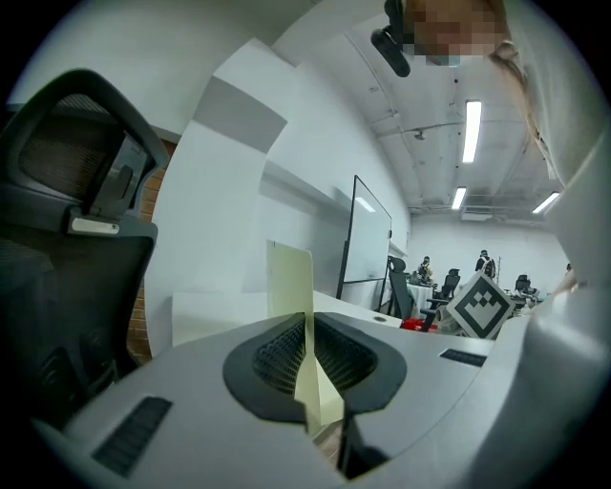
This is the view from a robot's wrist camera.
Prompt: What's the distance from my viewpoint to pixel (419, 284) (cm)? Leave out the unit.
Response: 202.6

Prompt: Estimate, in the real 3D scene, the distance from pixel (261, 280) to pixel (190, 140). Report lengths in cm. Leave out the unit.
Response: 82.8

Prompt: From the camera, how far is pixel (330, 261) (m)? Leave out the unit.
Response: 1.381

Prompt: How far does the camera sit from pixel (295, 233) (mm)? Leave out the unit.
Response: 1063

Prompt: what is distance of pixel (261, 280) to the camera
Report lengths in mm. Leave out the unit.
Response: 889

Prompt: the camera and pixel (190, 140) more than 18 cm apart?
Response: yes

